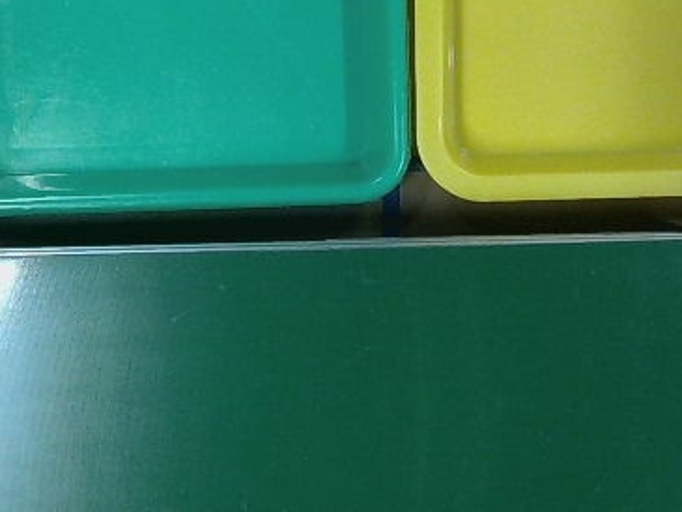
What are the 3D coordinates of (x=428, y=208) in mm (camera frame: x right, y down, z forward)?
(50, -27, 491)

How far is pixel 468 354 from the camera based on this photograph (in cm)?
43.2

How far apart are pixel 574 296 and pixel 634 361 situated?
0.046m

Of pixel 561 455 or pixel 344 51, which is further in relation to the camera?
pixel 344 51

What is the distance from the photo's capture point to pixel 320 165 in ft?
1.577

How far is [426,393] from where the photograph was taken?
17.12 inches

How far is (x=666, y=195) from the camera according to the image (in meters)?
0.462

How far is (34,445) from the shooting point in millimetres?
435

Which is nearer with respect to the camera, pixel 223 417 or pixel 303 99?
pixel 223 417

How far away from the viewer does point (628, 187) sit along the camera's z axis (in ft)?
1.511

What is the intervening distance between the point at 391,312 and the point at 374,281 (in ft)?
0.059

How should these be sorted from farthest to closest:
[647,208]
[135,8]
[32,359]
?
[647,208] → [135,8] → [32,359]

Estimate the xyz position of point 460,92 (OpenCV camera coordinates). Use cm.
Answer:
(6.6, -9.1, 47.7)

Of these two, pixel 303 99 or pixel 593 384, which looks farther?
pixel 303 99

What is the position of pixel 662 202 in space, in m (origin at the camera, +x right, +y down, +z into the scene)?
(0.184, -0.031, 0.495)

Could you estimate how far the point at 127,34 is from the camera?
46.7 centimetres

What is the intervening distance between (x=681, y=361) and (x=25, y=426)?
0.327 m

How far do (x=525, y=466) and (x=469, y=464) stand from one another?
2.9 centimetres

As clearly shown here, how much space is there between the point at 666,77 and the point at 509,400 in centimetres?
20.3

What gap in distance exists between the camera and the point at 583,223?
496mm

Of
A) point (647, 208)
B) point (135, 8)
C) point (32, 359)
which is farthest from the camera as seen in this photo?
point (647, 208)

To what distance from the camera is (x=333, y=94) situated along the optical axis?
47.6 centimetres

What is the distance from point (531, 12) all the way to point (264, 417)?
26.0cm
